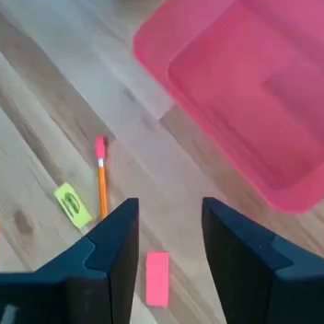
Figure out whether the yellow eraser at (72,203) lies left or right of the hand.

left

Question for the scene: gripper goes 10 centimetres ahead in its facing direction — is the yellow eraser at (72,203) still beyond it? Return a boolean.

true

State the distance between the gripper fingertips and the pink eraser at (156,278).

20.6 centimetres

